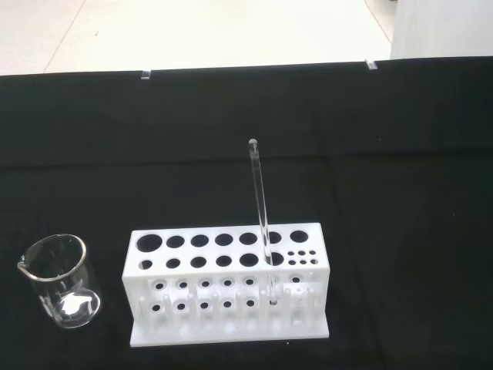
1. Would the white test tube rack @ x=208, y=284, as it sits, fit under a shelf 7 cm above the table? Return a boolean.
False
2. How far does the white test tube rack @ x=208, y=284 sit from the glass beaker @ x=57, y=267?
18.4 cm.
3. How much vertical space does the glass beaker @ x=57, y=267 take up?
9.7 cm.
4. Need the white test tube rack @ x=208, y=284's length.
22.7 cm.
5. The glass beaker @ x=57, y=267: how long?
11.2 cm.
